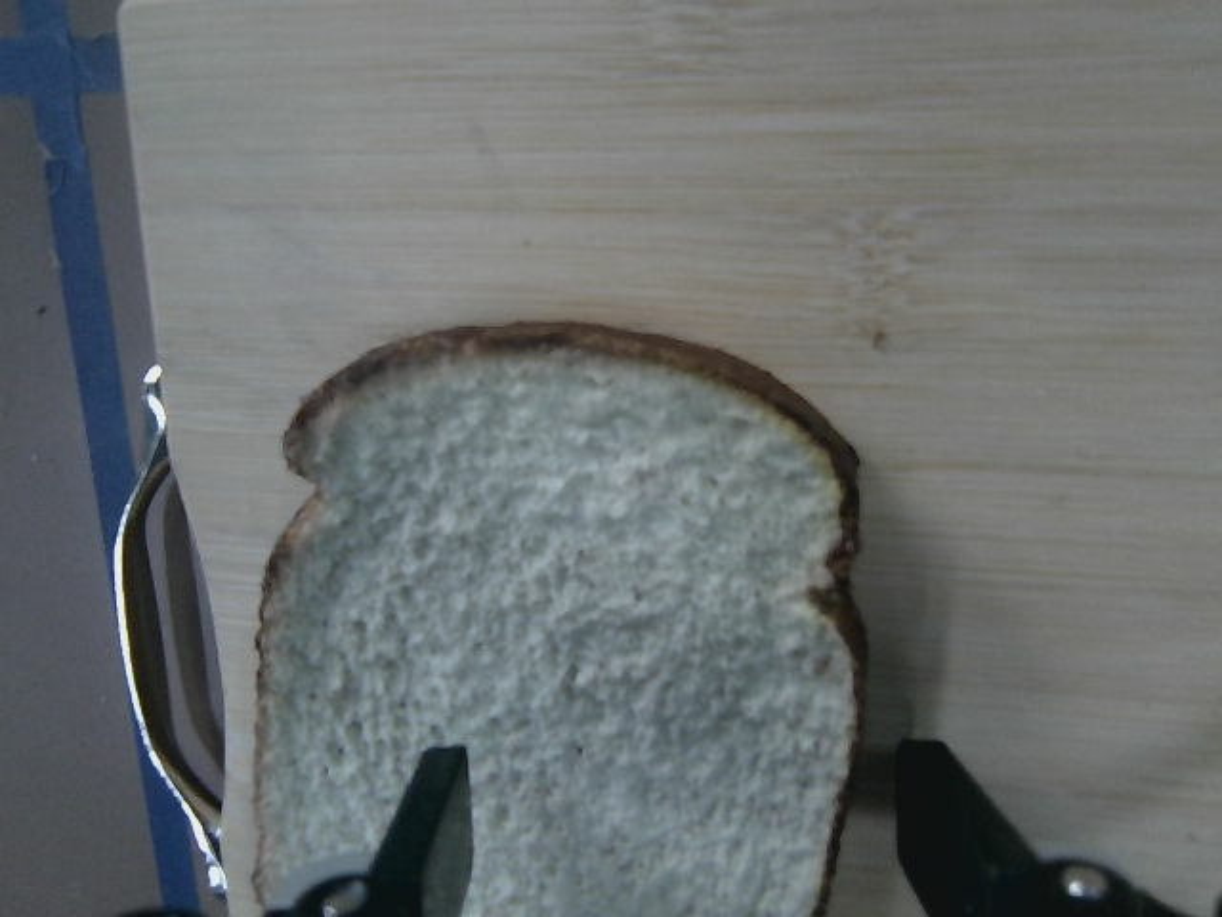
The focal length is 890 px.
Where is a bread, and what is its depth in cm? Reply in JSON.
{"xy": [566, 554], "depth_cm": 13.6}
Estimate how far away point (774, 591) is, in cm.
12.9
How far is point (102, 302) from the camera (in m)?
0.169
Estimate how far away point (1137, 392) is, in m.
0.131
